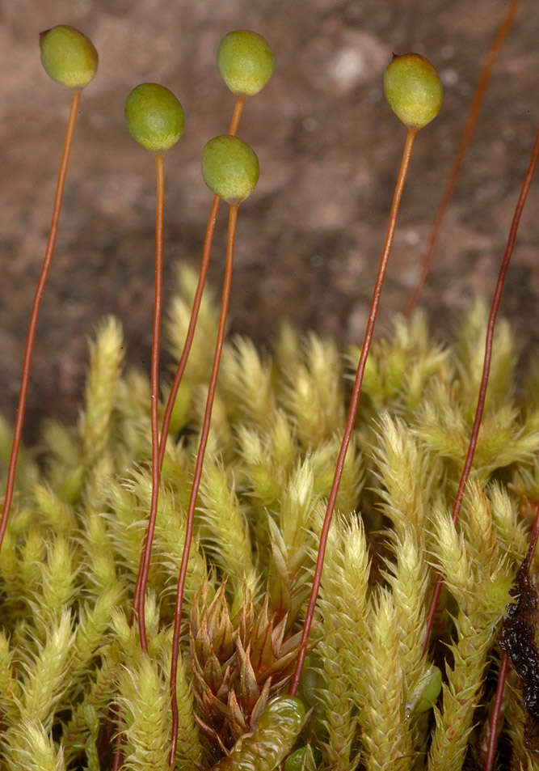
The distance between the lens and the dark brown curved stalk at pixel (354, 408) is 3 centimeters.
